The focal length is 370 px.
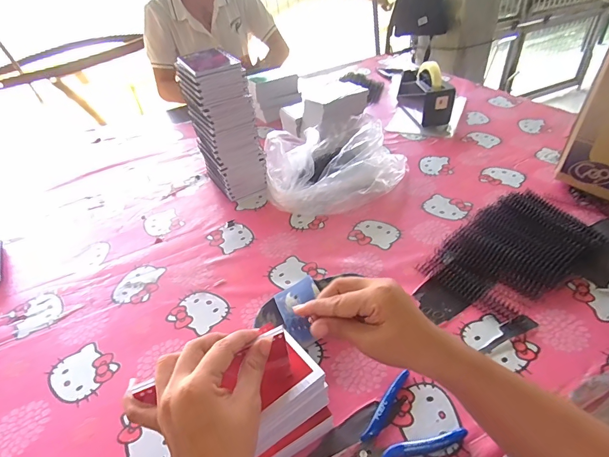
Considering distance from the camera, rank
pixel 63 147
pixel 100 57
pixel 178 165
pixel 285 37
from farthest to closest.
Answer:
pixel 285 37 > pixel 100 57 > pixel 63 147 > pixel 178 165

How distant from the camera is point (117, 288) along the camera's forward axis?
1.954 ft

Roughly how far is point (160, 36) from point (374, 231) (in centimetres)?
110.2

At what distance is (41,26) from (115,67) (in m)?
0.272

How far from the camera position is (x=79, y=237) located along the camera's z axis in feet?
2.307

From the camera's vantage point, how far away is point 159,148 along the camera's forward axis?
97.7 cm

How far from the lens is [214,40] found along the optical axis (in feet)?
4.267

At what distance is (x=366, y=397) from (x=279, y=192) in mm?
396

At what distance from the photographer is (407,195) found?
731 millimetres

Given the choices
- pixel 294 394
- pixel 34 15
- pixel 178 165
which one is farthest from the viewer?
pixel 34 15

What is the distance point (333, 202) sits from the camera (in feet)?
2.284

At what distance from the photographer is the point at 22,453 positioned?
41.3 centimetres

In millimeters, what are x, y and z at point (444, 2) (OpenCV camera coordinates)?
(741, -1197, 1944)

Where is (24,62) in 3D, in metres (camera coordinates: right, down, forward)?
(-1.081, -0.641, 1.415)

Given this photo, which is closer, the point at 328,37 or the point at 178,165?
the point at 178,165

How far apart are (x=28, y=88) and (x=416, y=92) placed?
57.83 inches

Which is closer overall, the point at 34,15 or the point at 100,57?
the point at 34,15

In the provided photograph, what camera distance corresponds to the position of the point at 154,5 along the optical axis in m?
1.233

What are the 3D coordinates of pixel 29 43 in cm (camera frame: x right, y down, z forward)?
(-105.1, -70.8, 140.2)

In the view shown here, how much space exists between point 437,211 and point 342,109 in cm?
32.6

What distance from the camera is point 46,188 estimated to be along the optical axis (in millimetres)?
894

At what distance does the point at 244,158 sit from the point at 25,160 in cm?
72.0

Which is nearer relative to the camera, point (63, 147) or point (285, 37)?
point (63, 147)
